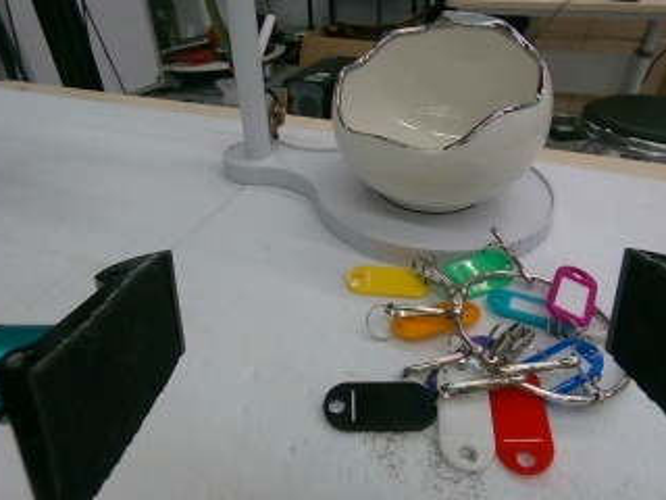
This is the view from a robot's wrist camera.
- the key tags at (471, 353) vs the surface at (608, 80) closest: the key tags at (471, 353)
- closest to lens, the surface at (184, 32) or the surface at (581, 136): the surface at (581, 136)
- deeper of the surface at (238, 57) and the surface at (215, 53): the surface at (215, 53)
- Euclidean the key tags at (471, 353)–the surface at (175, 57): 3.1 metres
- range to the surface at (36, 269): 0.3 metres
